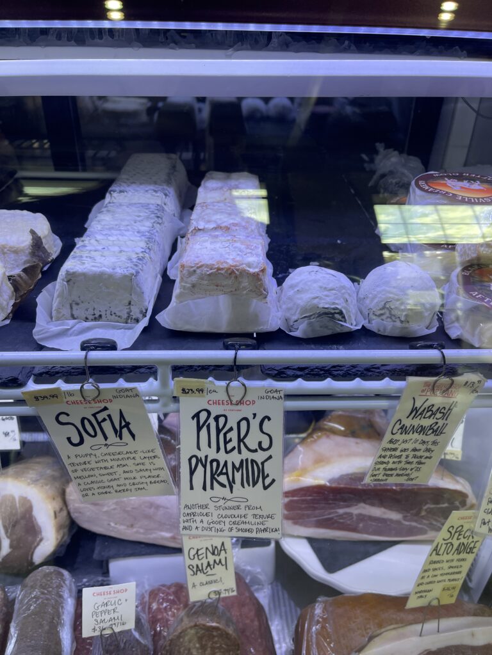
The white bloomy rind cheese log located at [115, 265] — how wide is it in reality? 84 millimeters
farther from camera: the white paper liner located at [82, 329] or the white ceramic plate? the white ceramic plate
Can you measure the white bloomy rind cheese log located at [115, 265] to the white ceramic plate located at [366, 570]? 426 millimeters
